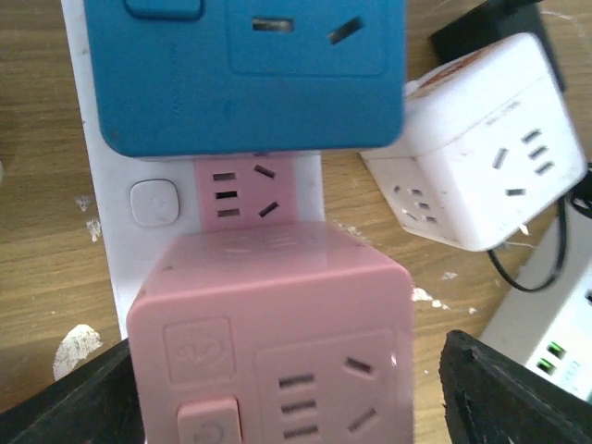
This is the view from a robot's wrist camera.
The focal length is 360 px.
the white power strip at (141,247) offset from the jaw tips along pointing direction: 3.6 cm
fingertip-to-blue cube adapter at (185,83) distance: 7.0 cm
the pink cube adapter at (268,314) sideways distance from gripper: left 0.6 cm
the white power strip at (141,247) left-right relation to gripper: left
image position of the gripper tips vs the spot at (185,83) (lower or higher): lower
